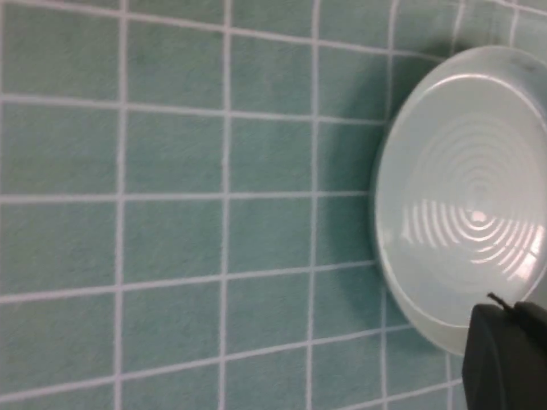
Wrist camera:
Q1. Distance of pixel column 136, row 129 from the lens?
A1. 23.7 cm.

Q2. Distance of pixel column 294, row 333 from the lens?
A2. 27.6 cm.

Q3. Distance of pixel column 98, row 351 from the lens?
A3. 22.9 cm.

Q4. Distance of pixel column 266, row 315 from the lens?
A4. 26.8 cm.

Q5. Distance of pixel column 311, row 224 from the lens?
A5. 28.3 cm.

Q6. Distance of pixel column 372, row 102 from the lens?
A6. 30.3 cm.

